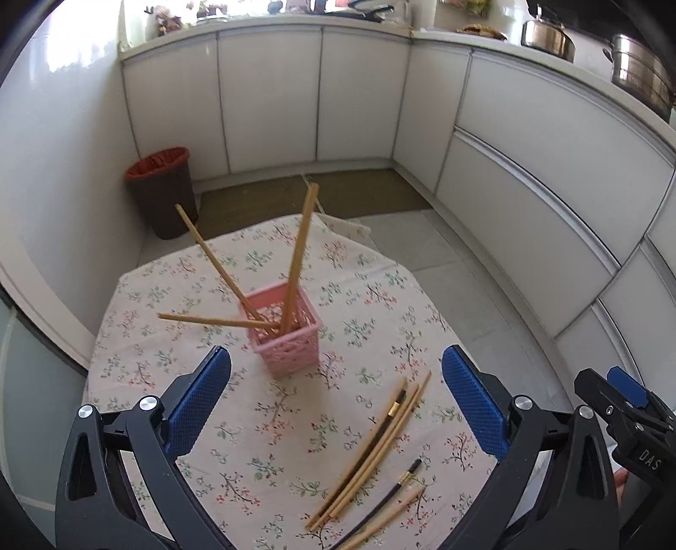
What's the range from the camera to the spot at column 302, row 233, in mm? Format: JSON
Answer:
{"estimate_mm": 287}
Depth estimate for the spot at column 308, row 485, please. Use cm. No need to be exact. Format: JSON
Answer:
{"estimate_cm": 23}
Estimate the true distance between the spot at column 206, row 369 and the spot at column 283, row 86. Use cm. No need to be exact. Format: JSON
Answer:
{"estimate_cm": 110}
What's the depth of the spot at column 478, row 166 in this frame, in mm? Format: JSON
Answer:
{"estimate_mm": 741}
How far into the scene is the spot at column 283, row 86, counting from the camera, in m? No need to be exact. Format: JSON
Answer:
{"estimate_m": 0.82}
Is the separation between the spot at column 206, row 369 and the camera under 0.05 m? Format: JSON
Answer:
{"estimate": false}
